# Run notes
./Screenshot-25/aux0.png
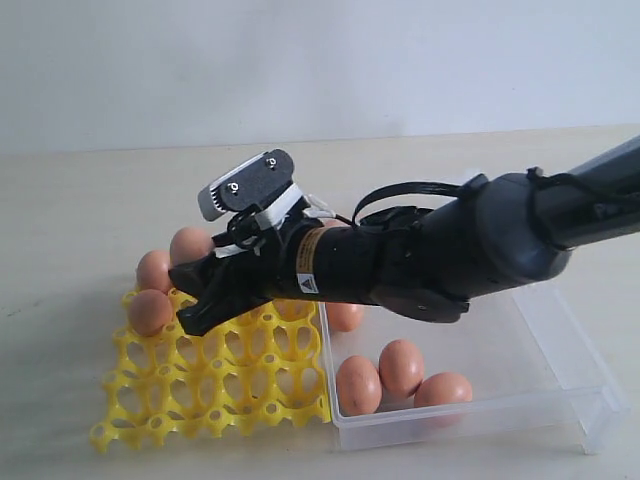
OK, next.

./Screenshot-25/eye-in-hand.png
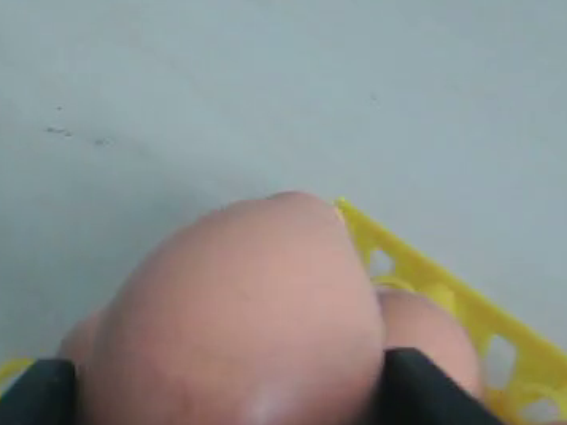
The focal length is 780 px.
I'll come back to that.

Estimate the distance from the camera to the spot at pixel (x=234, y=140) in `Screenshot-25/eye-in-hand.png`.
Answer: 0.356 m.
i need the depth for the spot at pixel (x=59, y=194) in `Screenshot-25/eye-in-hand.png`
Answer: 0.338 m.
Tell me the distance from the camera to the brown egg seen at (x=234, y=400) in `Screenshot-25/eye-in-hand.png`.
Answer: 0.102 m.
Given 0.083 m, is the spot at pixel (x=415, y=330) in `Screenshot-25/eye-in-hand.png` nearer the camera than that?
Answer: No.
